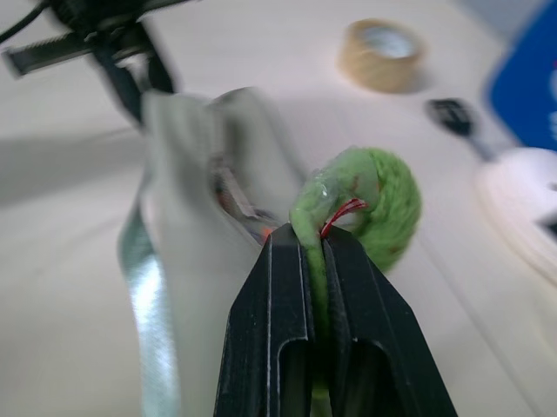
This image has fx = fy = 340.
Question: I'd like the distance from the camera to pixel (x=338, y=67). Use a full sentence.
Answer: The estimated depth of pixel (x=338, y=67) from the camera is 46.0 centimetres.

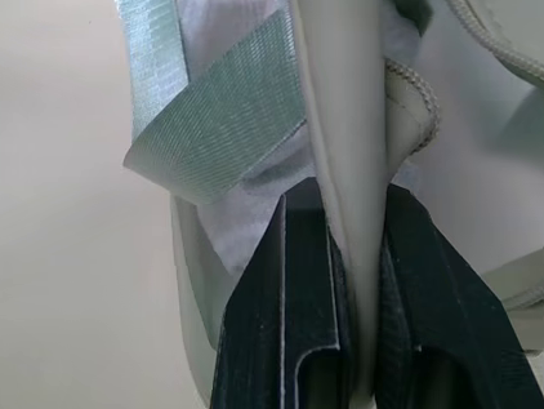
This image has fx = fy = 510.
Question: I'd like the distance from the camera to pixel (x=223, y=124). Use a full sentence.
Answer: The estimated depth of pixel (x=223, y=124) from the camera is 11.1 centimetres.

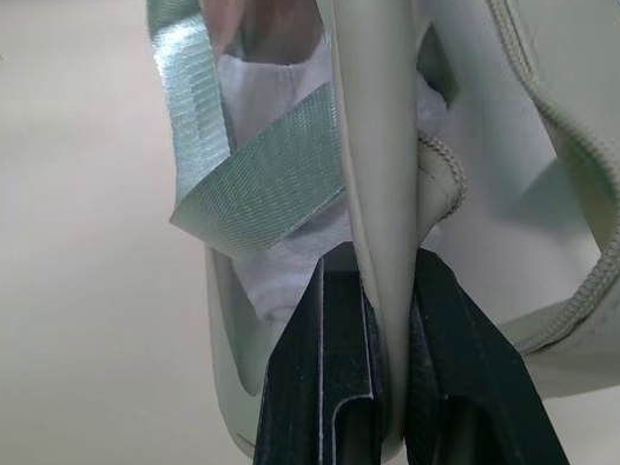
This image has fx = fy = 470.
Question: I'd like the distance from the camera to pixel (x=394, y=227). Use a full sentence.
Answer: The estimated depth of pixel (x=394, y=227) from the camera is 6.8 centimetres.

